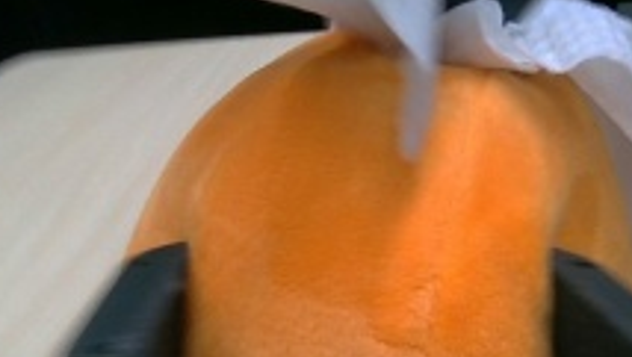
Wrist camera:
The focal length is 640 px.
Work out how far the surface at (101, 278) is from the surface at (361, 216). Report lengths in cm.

22.3 centimeters.

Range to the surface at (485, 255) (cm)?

8.3 centimeters.

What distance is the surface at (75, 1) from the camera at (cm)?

140.2 centimeters.

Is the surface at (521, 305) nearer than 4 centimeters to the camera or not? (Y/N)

N.

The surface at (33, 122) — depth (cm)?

45.6 centimeters.

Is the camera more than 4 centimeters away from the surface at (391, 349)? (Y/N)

Y.

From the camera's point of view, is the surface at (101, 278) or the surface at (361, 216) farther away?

The surface at (101, 278).

